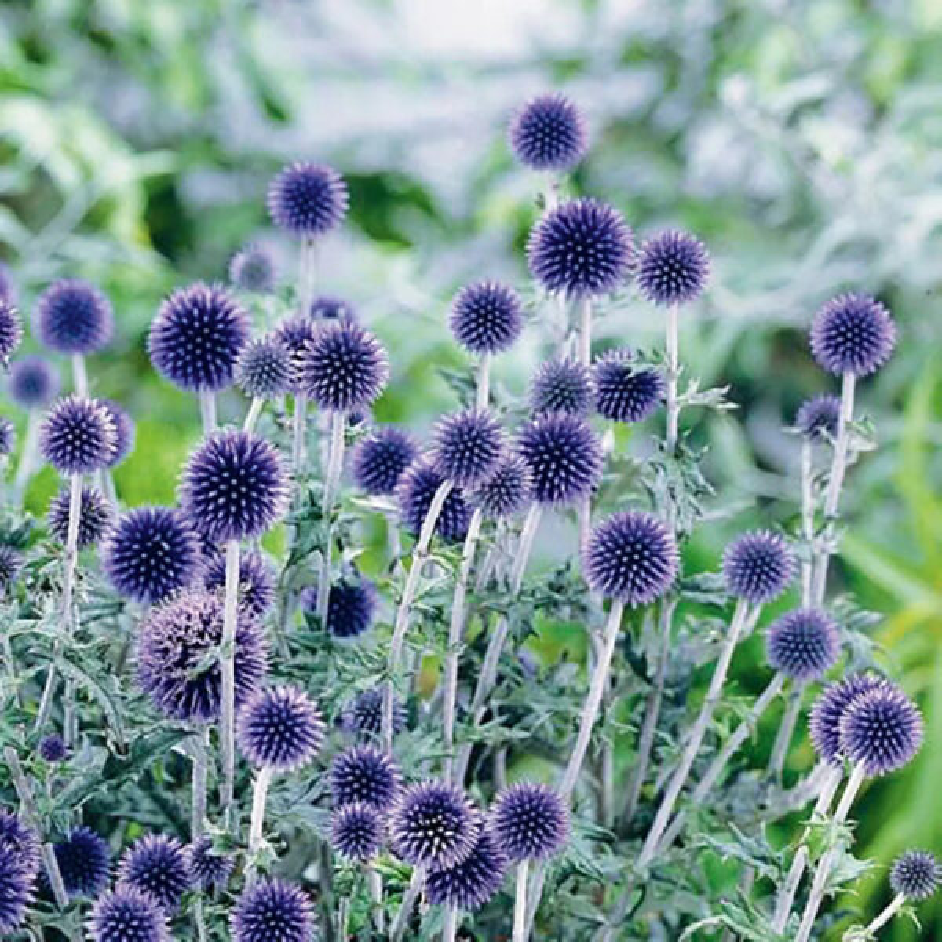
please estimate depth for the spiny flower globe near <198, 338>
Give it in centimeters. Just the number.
98
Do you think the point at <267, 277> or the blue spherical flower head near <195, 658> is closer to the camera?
blue spherical flower head near <195, 658>
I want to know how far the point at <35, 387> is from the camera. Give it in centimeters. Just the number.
122
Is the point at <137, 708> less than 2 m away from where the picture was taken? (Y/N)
Y.
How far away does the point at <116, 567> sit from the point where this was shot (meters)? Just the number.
0.95
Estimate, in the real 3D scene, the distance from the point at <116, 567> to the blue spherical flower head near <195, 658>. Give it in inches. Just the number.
3
